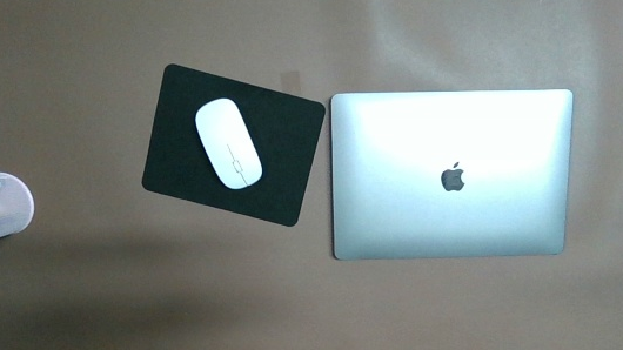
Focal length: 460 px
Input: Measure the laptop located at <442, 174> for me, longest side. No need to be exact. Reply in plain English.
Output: At full length, the laptop located at <442, 174> measures close to 12 in.
